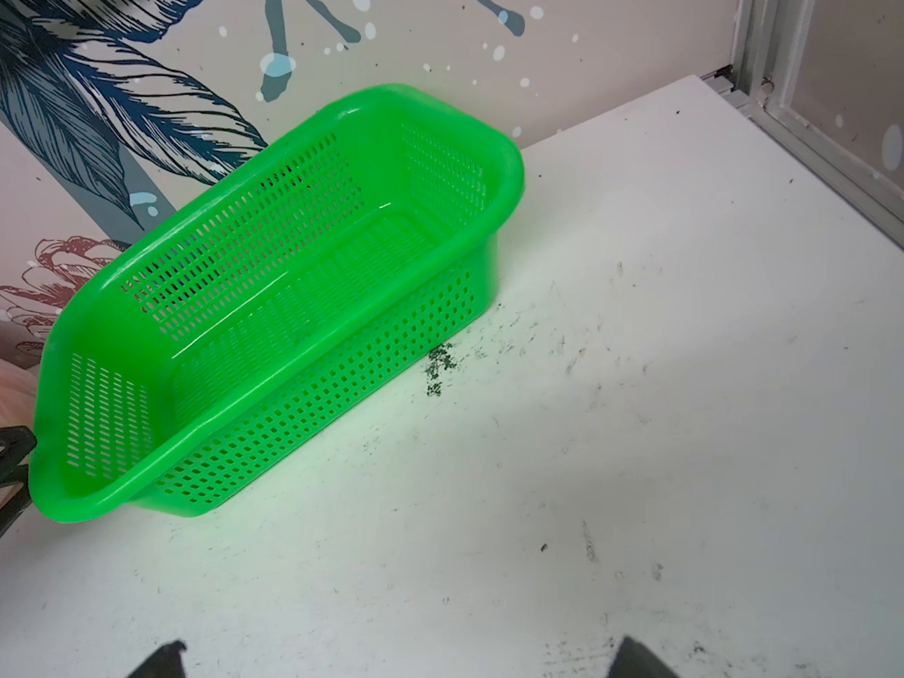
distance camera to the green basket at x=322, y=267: 19 inches.
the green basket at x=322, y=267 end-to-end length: 15 inches.
